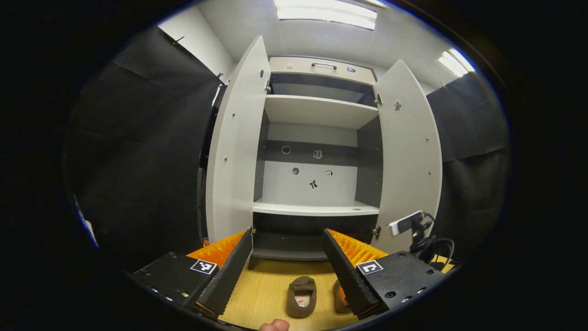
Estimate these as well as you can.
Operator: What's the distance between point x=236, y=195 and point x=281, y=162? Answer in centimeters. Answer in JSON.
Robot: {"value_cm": 45.2}
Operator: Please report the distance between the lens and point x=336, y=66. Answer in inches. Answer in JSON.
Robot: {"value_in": 21.0}
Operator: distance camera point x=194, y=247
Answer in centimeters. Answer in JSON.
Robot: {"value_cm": 80.7}
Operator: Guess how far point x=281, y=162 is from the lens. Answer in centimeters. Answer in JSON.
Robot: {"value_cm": 75.7}
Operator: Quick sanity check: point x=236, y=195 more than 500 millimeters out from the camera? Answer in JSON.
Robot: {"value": false}
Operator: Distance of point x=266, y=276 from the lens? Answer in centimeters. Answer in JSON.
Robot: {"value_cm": 42.2}
